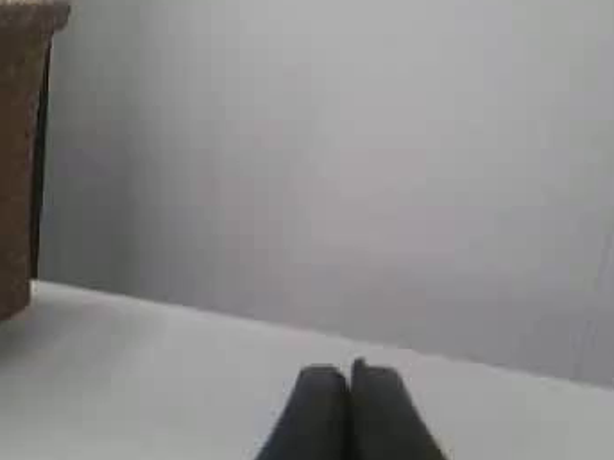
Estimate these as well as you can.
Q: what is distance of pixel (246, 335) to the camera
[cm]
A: Somewhere near 74.8 centimetres.
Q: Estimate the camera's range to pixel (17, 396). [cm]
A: About 60.0 centimetres from the camera.
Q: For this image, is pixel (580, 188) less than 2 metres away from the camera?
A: Yes
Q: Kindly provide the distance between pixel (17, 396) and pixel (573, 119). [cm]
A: About 70.5 centimetres, straight-line.
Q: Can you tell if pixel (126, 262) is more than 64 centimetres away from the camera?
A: Yes
